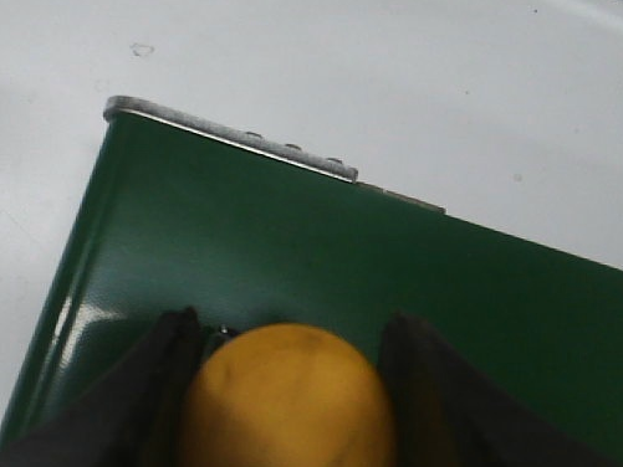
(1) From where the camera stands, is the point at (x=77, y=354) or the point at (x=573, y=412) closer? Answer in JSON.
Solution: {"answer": "point at (x=77, y=354)"}
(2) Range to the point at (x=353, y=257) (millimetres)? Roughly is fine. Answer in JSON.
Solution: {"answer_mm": 192}
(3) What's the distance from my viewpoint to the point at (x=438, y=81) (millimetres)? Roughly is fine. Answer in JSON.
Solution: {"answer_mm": 291}
